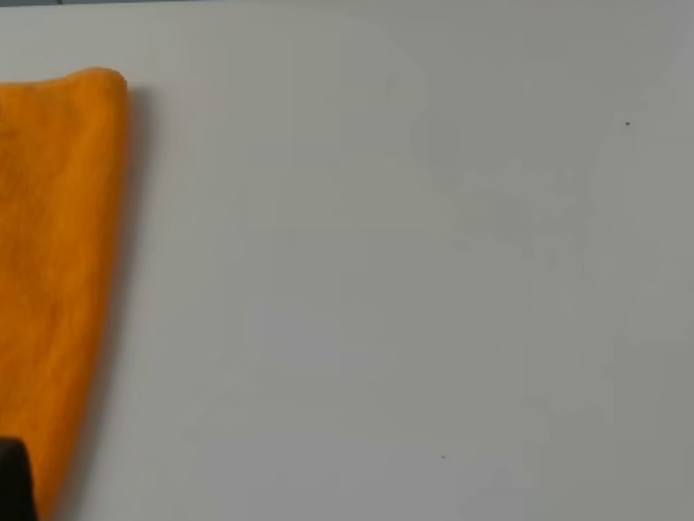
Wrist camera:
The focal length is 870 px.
What is the distance between the camera and pixel (460, 277)? (Unit: mm) No need to be exact. Number only.
Answer: 475
depth of pixel (343, 474)
(Unit: mm) No need to be exact. Number only.
Answer: 402
Report the depth value at pixel (17, 87). (Unit: mm) No need to be exact. Number only.
Answer: 567
What's the range from the camera to pixel (620, 416)? (Unit: mm) No need to be exact. Number only.
Answer: 422
